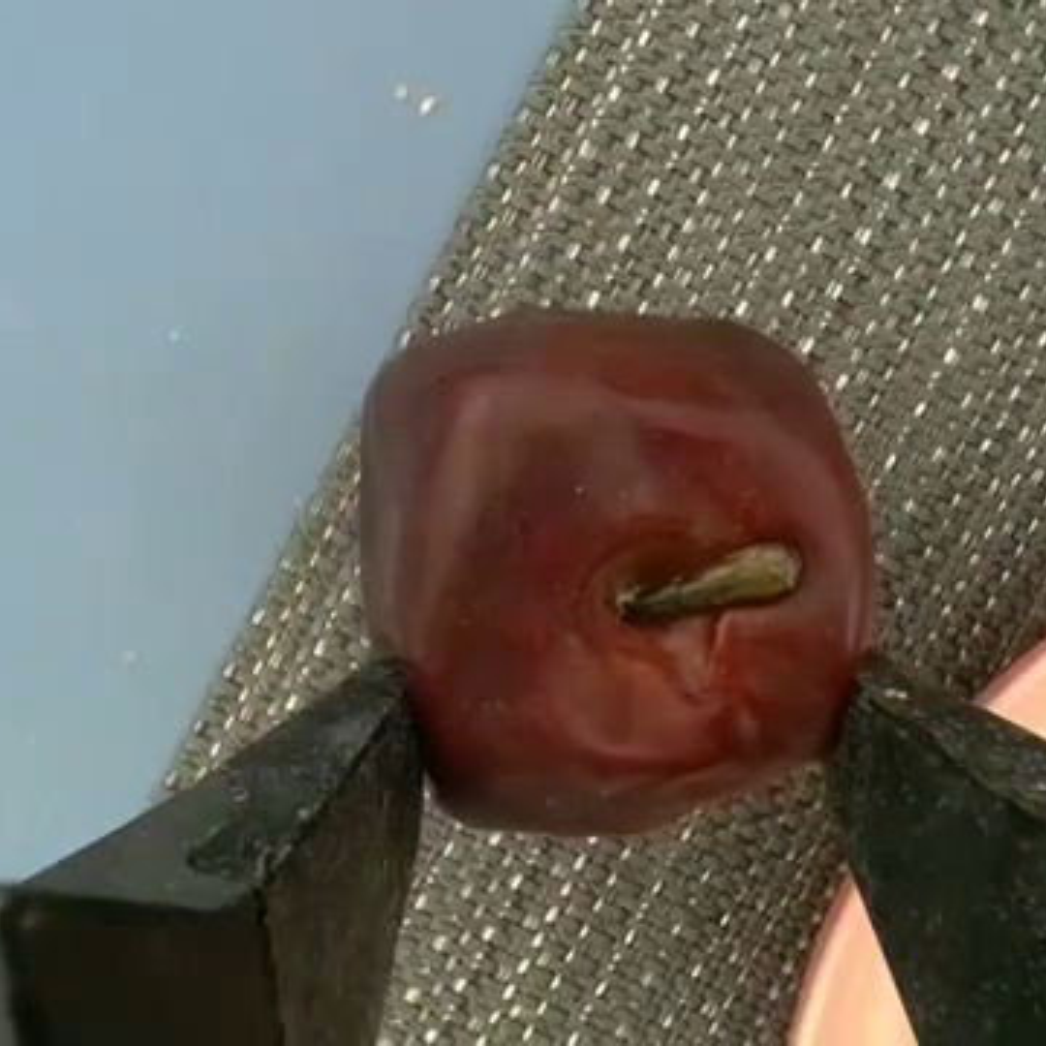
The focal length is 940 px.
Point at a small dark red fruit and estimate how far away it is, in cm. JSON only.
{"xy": [617, 568], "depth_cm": 8.8}
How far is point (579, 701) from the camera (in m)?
0.09
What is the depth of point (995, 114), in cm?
14.6
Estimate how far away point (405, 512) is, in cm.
9.0
